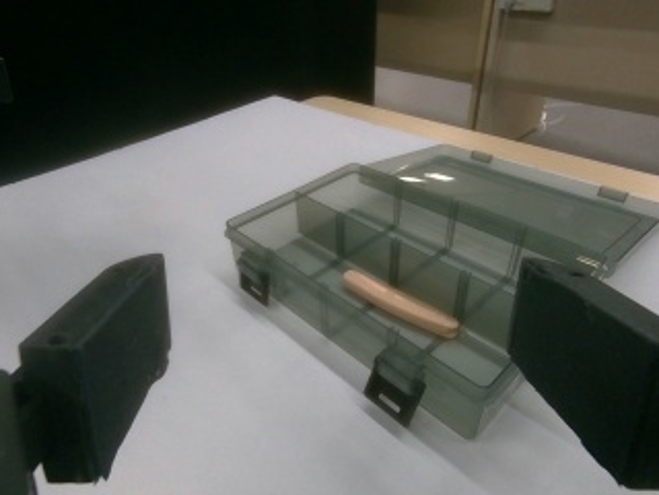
Figure out whether the spot at pixel 627,71 or the spot at pixel 77,194 is nearer the camera.
A. the spot at pixel 77,194 B. the spot at pixel 627,71
A
How far back from the lens is the spot at pixel 17,205?
A. 41.5 cm B. 21.3 cm
A
Is the spot at pixel 75,116 out past 30 cm from the camera?
A. No B. Yes
B
In terms of distance to the camera, which is greater: the spot at pixel 524,308 or the spot at pixel 633,450?
A. the spot at pixel 524,308 B. the spot at pixel 633,450
A
What's the z-distance of the spot at pixel 291,349 from the camera?
A. 42.7 cm B. 26.0 cm
B
I want to know how far the spot at pixel 17,205 is from the spot at pixel 524,308.
A. 13.1 cm B. 24.9 cm C. 47.4 cm
C
How much is the distance from the spot at pixel 77,194 to the spot at pixel 75,116?
A. 15.8 cm B. 25.2 cm C. 40.3 cm
C
I'd like to know the distance between the spot at pixel 627,71 and the spot at pixel 633,450.
A. 226.8 cm B. 386.3 cm C. 133.1 cm
C
